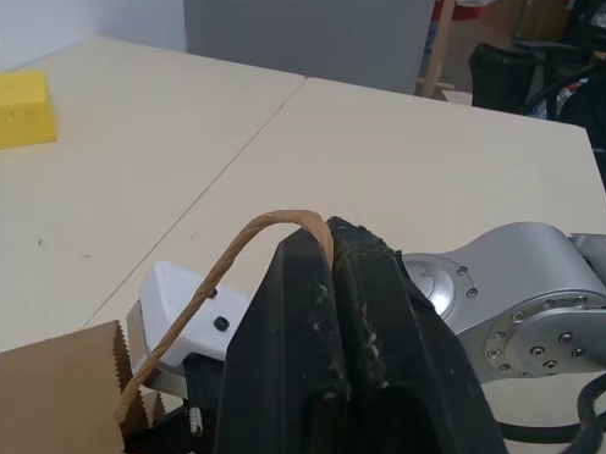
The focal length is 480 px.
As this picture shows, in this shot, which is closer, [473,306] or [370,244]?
[370,244]

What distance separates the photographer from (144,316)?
17.6 cm

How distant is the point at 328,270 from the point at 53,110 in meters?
0.572

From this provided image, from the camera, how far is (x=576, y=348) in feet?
0.684

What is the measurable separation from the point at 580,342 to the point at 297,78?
0.631 meters

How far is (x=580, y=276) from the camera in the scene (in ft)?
0.650

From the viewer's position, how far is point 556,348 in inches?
8.18

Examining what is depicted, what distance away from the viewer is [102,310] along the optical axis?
35.4cm

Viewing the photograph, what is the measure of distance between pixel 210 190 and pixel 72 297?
0.565ft

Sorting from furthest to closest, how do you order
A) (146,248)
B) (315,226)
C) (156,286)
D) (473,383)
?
(146,248) > (156,286) > (315,226) > (473,383)

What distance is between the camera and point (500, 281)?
0.680ft

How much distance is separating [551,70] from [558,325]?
1.140 meters

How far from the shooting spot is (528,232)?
0.714 ft

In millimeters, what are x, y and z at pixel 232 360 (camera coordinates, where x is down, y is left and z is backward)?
(18, 9, -64)

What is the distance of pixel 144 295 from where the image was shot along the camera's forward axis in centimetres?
18.5

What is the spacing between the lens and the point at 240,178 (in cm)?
50.7

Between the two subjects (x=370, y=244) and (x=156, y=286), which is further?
(x=156, y=286)

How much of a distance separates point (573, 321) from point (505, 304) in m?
0.028

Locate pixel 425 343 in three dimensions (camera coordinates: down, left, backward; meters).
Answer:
(0.015, -0.016, -0.064)

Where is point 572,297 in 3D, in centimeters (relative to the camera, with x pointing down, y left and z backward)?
(2.8, -10.6, -19.3)

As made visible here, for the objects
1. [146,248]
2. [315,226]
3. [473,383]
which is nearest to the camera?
[473,383]

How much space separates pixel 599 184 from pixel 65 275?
56.2 centimetres

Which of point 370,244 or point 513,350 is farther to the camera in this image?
point 513,350
